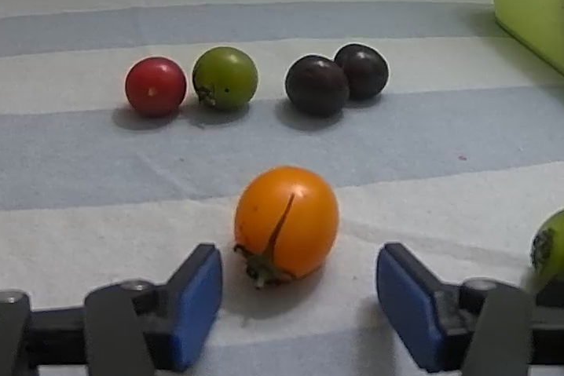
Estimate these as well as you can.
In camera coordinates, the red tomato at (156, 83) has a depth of 229 millimetres.
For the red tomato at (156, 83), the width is 25 millimetres.
